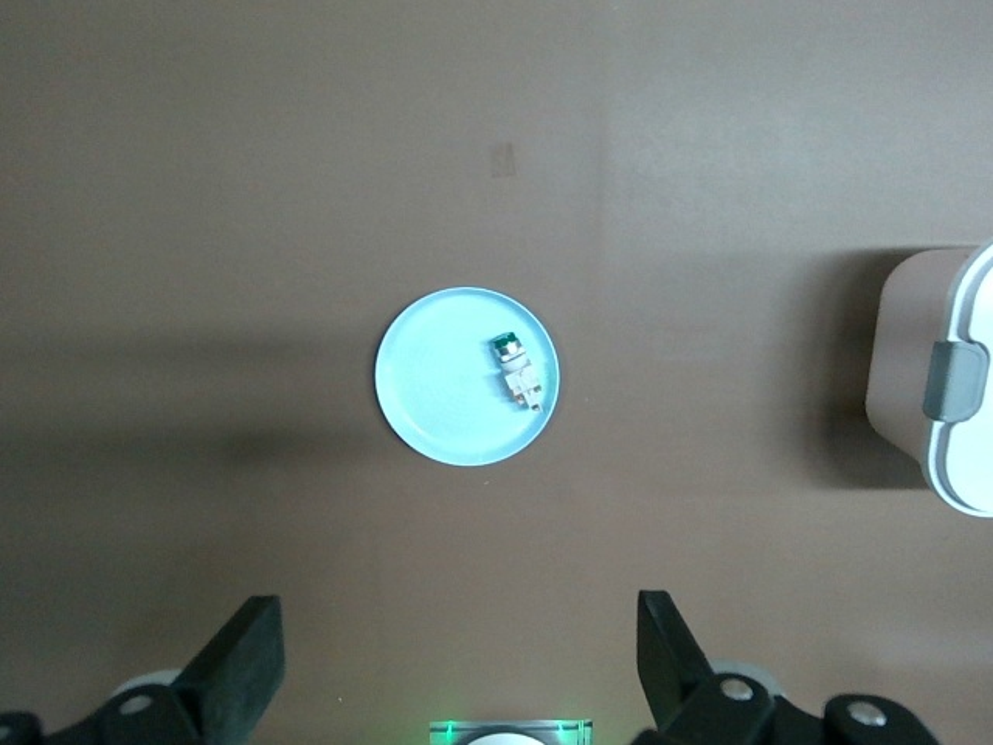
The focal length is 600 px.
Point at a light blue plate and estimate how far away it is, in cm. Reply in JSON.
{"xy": [442, 391], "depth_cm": 62.1}
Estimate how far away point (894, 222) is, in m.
0.586
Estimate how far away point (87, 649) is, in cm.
69.4
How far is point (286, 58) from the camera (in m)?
0.550
